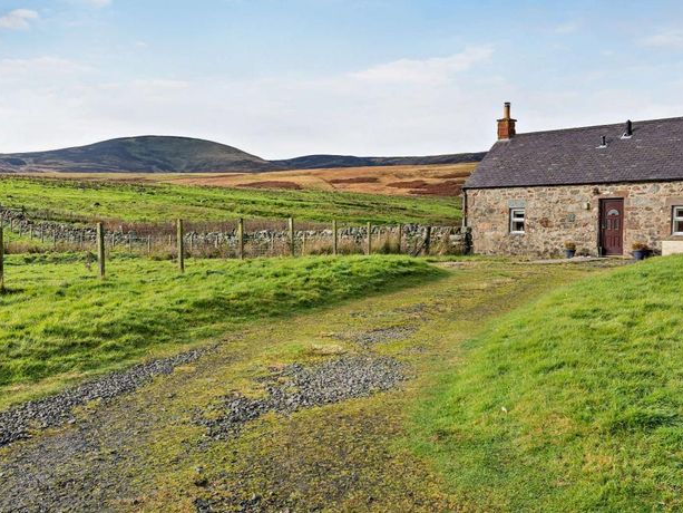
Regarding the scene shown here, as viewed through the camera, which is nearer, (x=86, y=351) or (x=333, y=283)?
(x=86, y=351)

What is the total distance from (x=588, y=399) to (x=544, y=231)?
75.8 ft

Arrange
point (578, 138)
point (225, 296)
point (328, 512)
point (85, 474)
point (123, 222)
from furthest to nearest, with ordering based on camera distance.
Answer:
point (123, 222) → point (578, 138) → point (225, 296) → point (85, 474) → point (328, 512)

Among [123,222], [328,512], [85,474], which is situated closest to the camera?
[328,512]

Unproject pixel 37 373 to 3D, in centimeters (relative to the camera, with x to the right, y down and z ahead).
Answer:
(-433, 166, 900)

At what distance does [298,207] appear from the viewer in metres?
56.3

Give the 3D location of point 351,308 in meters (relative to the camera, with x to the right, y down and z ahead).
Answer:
(0.24, 1.17, 13.68)

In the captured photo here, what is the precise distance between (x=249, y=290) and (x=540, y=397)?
8.99 meters

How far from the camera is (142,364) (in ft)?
30.9

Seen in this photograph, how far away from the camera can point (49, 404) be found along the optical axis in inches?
301

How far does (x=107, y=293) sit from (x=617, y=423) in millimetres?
11321

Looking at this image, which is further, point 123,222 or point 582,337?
point 123,222

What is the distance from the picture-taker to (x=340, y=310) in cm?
1345

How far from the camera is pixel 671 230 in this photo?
24.1 metres

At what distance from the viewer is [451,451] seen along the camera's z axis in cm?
557

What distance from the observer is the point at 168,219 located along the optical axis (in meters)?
43.5

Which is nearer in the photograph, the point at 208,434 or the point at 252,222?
the point at 208,434

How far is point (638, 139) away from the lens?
88.4ft

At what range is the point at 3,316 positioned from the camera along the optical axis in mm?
11312

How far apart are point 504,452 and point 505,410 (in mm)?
792

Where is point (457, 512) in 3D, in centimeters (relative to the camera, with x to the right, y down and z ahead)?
(88, 194, 454)

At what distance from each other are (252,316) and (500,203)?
19.5 metres

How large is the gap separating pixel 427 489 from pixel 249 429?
7.26 feet
